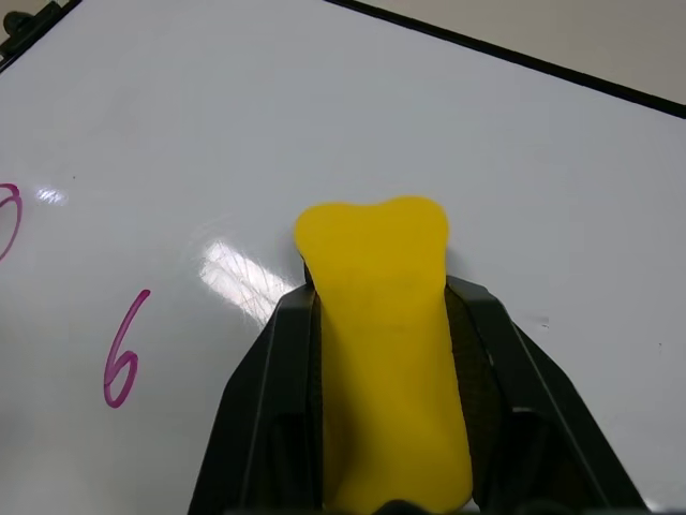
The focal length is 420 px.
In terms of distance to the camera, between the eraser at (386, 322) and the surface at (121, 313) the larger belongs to the surface at (121, 313).
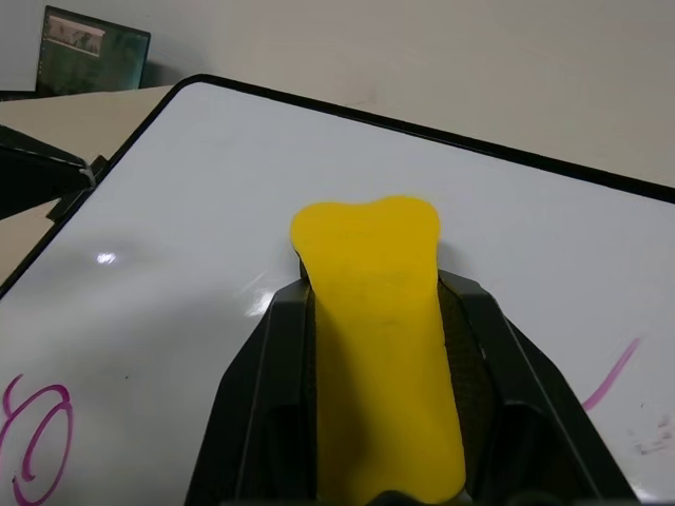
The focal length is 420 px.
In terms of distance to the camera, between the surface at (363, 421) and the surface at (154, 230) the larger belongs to the surface at (154, 230).
